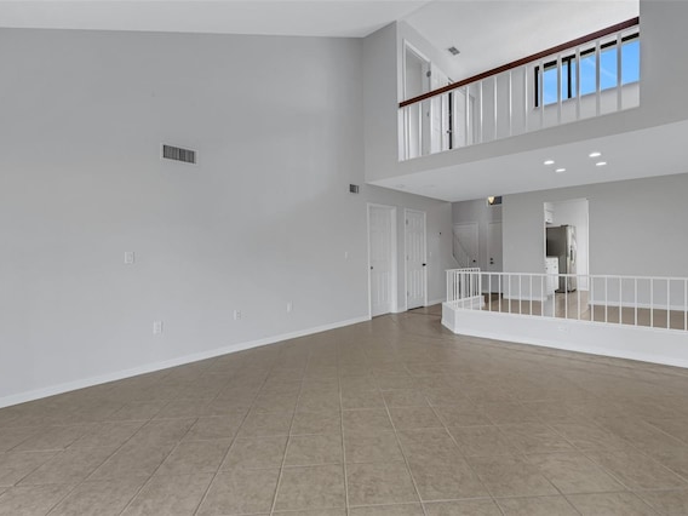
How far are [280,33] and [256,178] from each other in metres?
2.11

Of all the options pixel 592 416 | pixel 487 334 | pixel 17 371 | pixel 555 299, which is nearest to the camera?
pixel 592 416

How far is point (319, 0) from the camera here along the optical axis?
4.25 meters

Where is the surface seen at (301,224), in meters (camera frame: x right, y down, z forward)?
(-0.64, -0.51, 5.16)

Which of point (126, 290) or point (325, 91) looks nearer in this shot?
point (126, 290)

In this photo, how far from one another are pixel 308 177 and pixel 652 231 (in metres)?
6.20

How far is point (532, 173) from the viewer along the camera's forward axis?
5297 millimetres

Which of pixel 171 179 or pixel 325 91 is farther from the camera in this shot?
pixel 325 91

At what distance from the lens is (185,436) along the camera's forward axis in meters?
2.33

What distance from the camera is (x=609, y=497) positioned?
160 centimetres

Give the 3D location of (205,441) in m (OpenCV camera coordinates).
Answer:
(-0.91, 1.21, 2.25)

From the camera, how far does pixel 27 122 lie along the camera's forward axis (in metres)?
3.10

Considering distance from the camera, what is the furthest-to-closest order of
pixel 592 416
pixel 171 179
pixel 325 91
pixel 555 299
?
pixel 555 299 > pixel 325 91 > pixel 171 179 > pixel 592 416

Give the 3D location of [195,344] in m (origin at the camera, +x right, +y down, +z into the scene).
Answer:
(-1.75, 1.03, 4.08)

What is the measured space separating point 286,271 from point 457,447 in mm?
3417

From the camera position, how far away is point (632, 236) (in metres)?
6.13

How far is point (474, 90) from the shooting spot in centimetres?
816

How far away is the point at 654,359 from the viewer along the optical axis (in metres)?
3.48

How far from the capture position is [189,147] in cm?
405

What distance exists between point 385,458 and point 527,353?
277 cm

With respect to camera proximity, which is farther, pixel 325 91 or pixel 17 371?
pixel 325 91

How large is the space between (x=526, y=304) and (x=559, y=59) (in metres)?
4.47

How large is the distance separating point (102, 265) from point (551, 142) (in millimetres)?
5072
